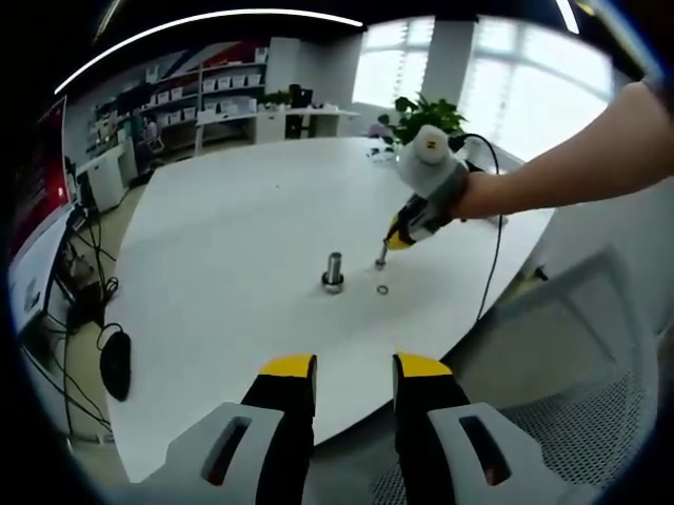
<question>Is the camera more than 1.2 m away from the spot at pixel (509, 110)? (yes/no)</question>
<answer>Yes.</answer>
